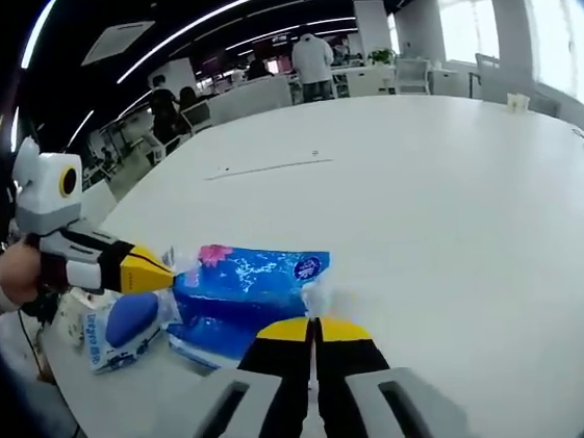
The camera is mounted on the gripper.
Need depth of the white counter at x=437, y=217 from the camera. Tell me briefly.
Maybe 213 mm.
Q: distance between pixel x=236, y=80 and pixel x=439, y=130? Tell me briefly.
About 3499 mm, straight-line.
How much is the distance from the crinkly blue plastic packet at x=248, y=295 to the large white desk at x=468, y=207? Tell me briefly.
It comes to 267 mm.
